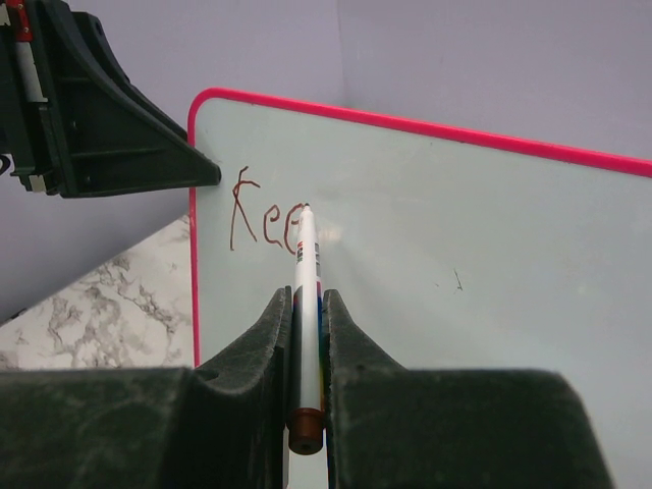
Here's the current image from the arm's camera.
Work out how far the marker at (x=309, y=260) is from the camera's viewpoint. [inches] Roughly 6.4 in from the viewpoint.
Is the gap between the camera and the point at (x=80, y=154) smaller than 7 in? No.
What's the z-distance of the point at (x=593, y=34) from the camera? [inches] Depth: 17.2 in.
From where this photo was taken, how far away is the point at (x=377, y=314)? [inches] The camera is 8.9 in from the point at (x=377, y=314).
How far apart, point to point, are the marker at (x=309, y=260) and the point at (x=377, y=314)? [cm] 8.1 cm
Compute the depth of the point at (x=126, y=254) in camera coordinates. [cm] I'd say 57.7 cm.
